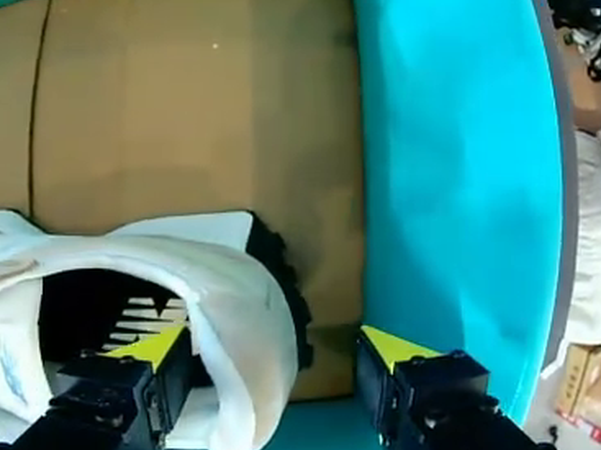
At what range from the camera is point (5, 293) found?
8.1 cm

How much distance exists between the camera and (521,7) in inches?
2.83

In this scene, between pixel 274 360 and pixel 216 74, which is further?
pixel 216 74

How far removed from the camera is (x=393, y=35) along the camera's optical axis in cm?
15.1

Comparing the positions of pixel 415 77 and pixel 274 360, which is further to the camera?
pixel 415 77

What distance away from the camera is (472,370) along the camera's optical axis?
7.8 cm

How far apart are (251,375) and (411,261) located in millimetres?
97

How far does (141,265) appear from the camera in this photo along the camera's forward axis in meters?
0.101

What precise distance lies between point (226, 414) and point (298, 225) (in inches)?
5.13

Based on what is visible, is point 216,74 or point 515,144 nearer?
point 515,144

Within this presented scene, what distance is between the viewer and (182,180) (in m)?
0.186

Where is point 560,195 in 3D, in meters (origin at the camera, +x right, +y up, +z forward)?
(0.071, 0.006, 0.074)

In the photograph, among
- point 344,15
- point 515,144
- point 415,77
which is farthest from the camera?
point 344,15

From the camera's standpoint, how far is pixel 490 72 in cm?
9.2

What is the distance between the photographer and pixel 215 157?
189mm

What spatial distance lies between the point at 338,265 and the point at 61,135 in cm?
18.9

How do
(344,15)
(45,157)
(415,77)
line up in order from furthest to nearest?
(344,15), (45,157), (415,77)

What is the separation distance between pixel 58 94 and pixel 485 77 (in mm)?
226

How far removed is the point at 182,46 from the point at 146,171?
78 millimetres

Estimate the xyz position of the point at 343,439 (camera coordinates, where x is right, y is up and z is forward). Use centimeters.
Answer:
(2.6, -12.2, 16.9)

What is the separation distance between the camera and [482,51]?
3.66 inches

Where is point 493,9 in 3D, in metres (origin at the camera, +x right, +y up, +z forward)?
(0.064, 0.067, 0.083)

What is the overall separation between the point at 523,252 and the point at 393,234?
0.282 feet
